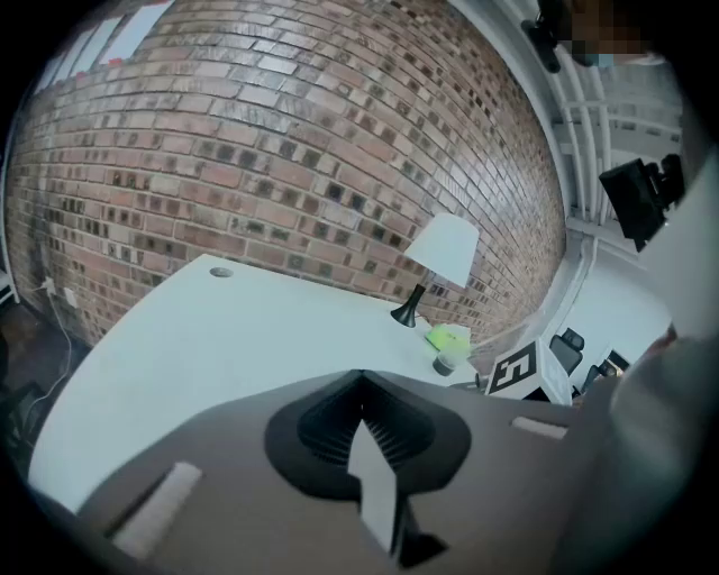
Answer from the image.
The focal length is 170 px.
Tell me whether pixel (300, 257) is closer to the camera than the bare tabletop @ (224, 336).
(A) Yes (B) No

(B) No

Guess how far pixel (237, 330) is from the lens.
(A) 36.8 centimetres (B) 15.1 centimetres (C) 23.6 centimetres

(C) 23.6 centimetres

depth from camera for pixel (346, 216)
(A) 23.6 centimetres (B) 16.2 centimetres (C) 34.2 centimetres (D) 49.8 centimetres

(D) 49.8 centimetres

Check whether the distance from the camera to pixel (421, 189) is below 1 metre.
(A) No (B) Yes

(B) Yes

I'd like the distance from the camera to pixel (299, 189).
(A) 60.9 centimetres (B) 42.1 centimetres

(B) 42.1 centimetres

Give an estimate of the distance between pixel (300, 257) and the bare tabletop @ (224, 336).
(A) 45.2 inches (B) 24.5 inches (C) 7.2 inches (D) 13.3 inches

(D) 13.3 inches

